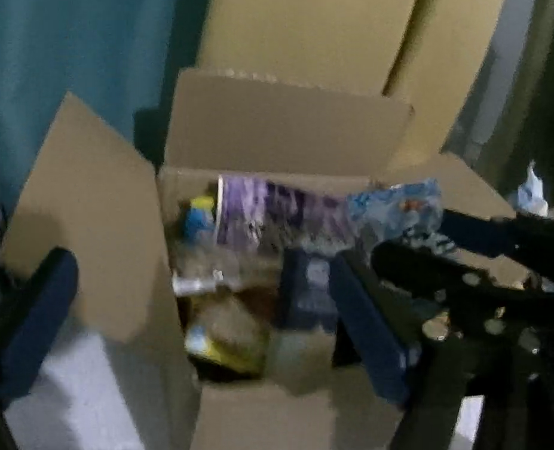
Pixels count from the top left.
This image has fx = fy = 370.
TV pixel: Not visible.
